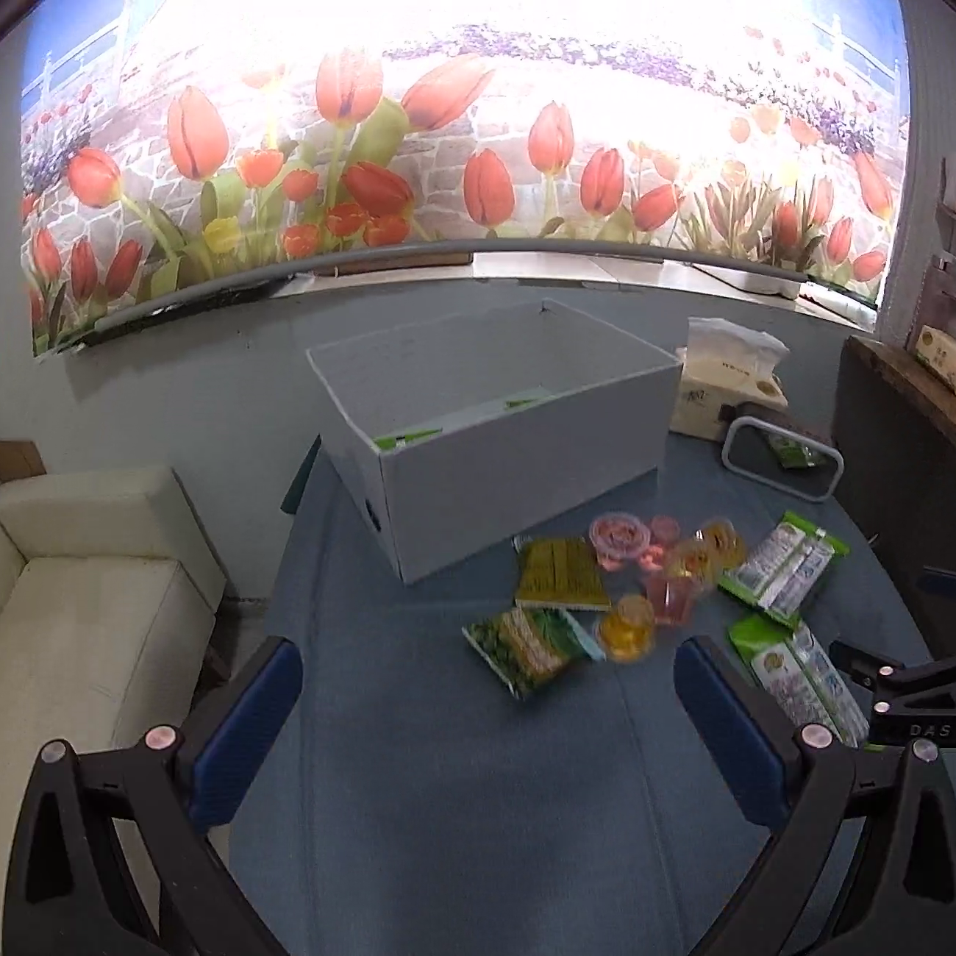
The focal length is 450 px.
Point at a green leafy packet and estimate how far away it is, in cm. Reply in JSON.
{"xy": [529, 648], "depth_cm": 27.8}
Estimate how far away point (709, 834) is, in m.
0.194
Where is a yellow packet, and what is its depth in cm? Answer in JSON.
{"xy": [562, 574], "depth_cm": 31.8}
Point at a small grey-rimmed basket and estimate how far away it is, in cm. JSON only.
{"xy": [783, 457], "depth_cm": 40.3}
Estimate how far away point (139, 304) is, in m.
0.427
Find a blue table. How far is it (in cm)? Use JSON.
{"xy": [463, 795], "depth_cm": 22.3}
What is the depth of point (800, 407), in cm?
68.9
